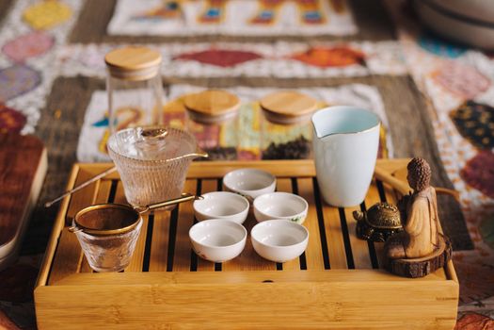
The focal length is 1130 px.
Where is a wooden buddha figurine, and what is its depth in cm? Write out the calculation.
Pixel: (418, 228)
Opposite edges: (415, 276), (422, 158)
Span in pixels = sqrt((422 - 415)**2 + (276 - 158)**2) = 118 px
Actual span ~ 10.3 cm
Depth = focal length * actual span / span in pixels = 1130 * 10.3 / 118 = 98.6 cm
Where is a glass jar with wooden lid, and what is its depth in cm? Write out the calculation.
Pixel: (134, 88)
Opposite edges: (133, 46), (135, 125)
Span in pixels = sqrt((135 - 133)**2 + (125 - 46)**2) = 79 px
Actual span ~ 10.6 cm
Depth = focal length * actual span / span in pixels = 1130 * 10.6 / 79 = 151.6 cm
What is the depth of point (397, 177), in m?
1.16
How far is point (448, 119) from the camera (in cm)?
154.9
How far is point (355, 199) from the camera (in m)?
1.11
